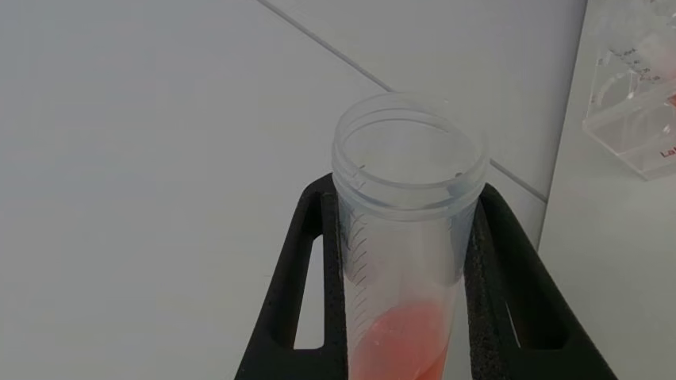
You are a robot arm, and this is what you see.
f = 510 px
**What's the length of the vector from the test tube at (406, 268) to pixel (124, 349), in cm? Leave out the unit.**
23

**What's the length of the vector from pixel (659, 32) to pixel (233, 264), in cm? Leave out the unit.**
29

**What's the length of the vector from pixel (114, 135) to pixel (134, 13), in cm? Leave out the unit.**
9

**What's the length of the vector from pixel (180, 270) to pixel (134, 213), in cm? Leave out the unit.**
4

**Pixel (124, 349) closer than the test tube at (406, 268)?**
nope

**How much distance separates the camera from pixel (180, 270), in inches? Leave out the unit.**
12

